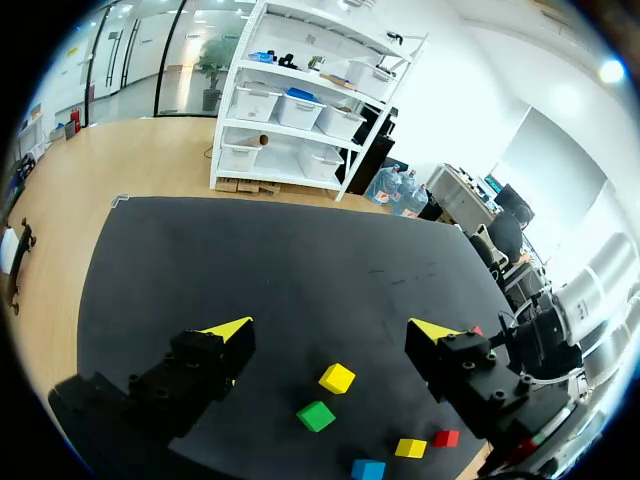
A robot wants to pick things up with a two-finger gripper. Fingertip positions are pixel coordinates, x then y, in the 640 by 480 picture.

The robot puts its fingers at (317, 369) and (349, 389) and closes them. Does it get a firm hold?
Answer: Yes

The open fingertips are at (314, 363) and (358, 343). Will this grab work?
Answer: No

